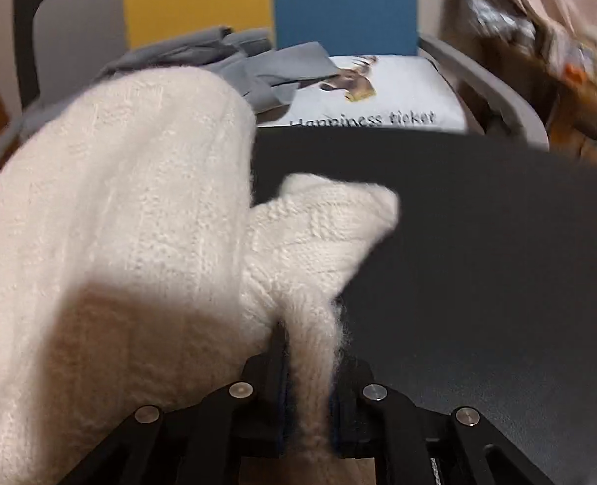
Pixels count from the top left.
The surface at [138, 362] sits 3.5 inches from the camera.
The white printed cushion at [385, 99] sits 20.1 inches from the camera.
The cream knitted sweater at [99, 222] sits 4.3 inches from the camera.
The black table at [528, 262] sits 7.3 inches from the camera.
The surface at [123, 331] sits 3.6 inches from the camera.
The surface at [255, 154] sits 10.6 inches from the camera.
